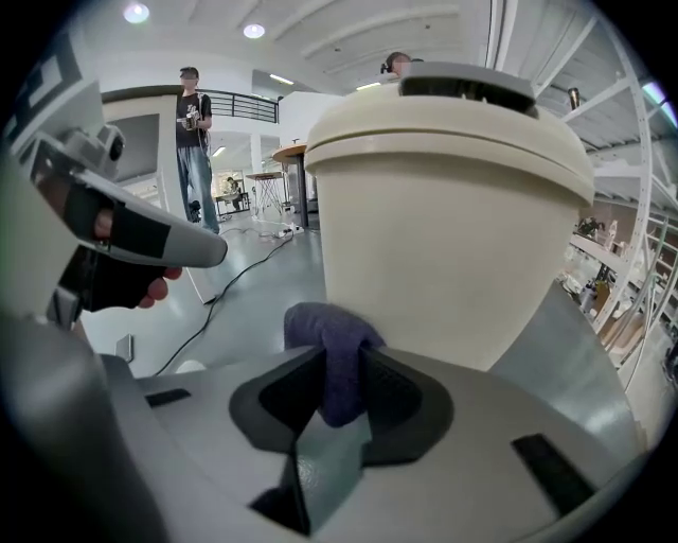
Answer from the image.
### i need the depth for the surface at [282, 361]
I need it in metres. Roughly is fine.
0.08 m or so.

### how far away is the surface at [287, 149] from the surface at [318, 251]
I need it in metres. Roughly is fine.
Just about 0.91 m.

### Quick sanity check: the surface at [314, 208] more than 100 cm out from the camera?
yep

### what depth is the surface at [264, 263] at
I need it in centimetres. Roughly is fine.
Around 84 cm.

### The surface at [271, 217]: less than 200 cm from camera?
nope

